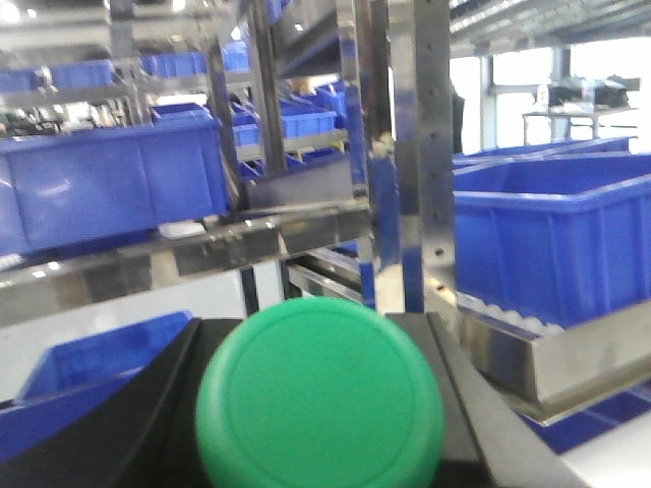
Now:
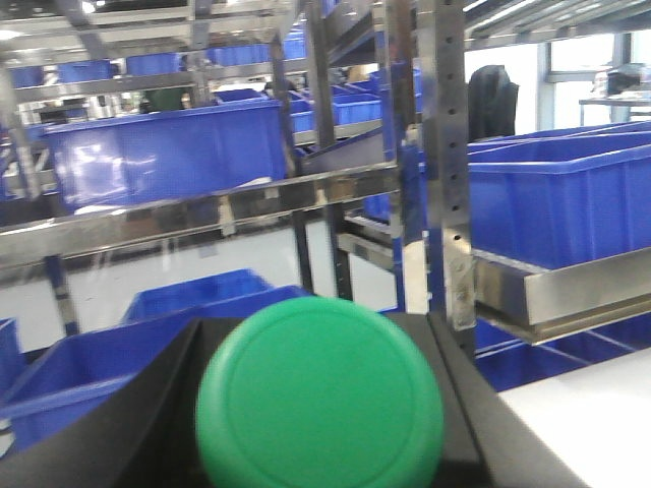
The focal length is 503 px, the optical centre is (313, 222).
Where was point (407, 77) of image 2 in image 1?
[379, 94]
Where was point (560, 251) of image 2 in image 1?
[567, 303]
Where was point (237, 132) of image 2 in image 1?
[167, 157]
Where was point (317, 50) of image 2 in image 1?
[263, 60]
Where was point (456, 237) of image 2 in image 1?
[439, 287]
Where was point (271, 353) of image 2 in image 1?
moved
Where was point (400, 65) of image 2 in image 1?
[371, 77]
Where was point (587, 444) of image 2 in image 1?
out of view
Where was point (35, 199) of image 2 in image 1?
out of view
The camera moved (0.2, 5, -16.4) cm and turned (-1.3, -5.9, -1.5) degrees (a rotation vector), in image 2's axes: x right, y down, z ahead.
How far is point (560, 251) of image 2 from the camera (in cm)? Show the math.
In image 1: (567, 303)
Lens distortion: small
Corrected for the turn = (567, 303) rotated by (1.3, 5.9, 1.5) degrees = (632, 304)
Parallax in x = 632 − 560 = 72 px
Pixels from centre = 632 − 313 = 319 px
Depth = (focal length × move right − pixels from centre × move ahead) / parallax = (503 × 0.2 − 319 × (-16.4)) / 72 = (100.6 − (-5231.6)) / 72 = 5332.2 / 72 = 74.1 cm
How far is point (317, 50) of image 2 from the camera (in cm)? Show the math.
In image 1: (263, 60)
Lens distortion: small
Corrected for the turn = (263, 60) rotated by (1.3, 5.9, 1.5) degrees = (319, 47)
Parallax in y = 47 − 50 = -3 px, too small to triangulate
Depth ≈ 126.0 cm
